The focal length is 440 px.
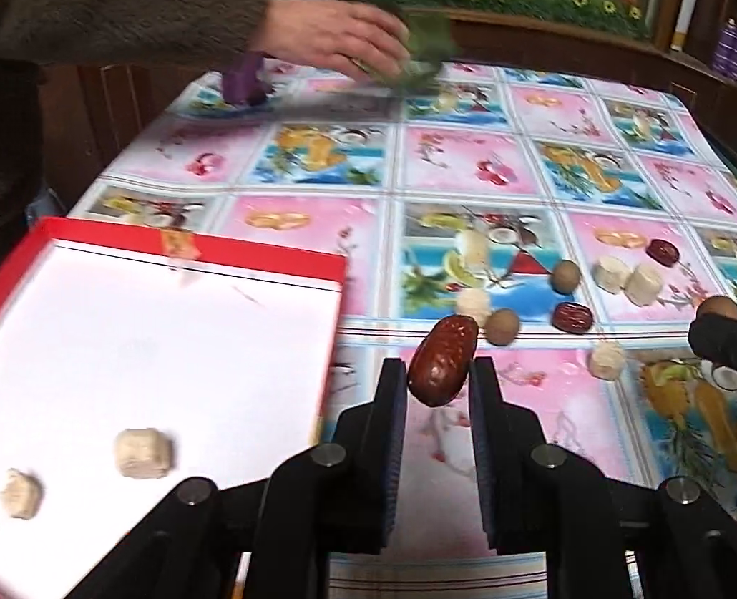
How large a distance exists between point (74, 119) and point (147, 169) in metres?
1.192

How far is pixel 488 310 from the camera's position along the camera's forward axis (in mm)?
258

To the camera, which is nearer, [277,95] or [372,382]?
[372,382]

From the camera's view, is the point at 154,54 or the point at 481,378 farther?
the point at 154,54

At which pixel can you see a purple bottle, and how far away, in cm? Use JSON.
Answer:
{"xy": [242, 77], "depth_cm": 48.7}

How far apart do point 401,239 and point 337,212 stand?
5.9 cm

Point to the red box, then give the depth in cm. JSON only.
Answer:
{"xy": [336, 335], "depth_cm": 26.2}

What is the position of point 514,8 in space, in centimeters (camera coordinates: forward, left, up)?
(109.0, -42.5, 90.1)

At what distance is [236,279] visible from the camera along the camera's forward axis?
0.287 m

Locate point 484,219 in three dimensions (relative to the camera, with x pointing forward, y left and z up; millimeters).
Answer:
(340, -92, 64)

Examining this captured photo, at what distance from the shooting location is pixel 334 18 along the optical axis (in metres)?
0.339

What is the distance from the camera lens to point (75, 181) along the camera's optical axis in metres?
1.330

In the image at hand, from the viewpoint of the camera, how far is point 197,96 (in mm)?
508

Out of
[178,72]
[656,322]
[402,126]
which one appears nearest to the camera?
[656,322]

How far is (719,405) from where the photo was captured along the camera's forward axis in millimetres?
210

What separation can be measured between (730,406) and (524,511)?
0.251m

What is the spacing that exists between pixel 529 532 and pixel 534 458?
1.5cm

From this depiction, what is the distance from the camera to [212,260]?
28.4 centimetres

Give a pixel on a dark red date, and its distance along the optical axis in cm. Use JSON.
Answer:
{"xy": [441, 360], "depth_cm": 11.2}

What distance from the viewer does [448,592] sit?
159 mm
